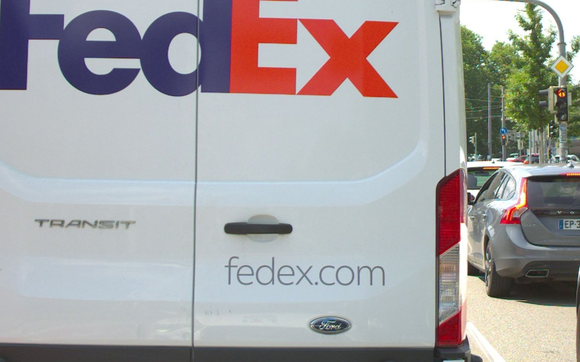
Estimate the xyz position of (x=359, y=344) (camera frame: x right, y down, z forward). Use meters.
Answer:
(0.24, 0.56, 4.71)

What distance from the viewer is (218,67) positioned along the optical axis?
15.8 feet

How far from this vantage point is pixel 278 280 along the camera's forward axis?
4.74 m

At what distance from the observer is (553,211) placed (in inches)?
558

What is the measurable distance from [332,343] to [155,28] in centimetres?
127

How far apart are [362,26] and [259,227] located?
0.79m

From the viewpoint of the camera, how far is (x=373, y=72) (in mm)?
4803

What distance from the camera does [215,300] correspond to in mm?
4713

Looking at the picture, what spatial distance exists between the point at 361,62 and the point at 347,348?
100 cm

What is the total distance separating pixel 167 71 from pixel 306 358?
1.11 metres

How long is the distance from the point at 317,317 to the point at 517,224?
9.52 m

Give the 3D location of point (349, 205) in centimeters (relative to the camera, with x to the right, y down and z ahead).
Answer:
(21, 9, 477)

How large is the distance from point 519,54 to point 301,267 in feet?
123

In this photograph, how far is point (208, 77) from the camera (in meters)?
4.78

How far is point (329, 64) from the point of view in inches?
190

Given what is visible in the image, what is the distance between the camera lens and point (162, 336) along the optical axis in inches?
186

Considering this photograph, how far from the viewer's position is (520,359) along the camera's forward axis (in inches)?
411

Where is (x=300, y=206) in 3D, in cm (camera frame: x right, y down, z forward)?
(4, 9, 478)
